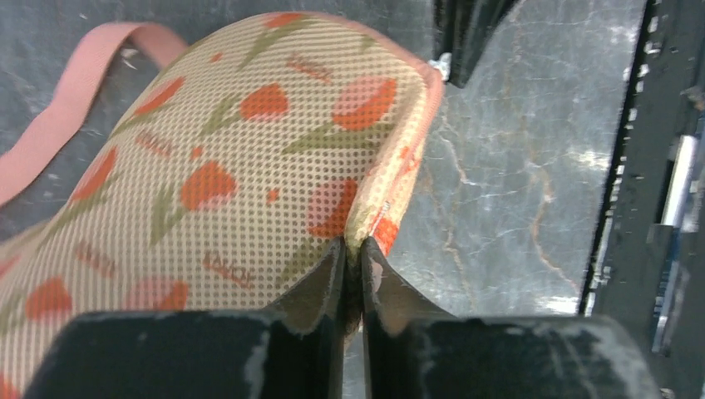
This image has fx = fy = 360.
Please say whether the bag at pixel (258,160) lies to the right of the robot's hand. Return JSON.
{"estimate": false}

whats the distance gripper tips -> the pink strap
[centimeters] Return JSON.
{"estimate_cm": 19.3}

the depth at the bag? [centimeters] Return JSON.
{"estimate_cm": 15.3}

